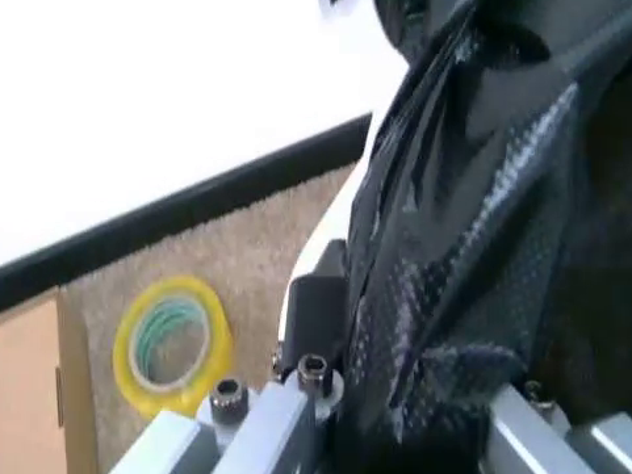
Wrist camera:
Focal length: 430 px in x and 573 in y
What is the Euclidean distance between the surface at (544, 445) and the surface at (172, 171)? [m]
0.496 m
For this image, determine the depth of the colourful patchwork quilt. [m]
not in the image
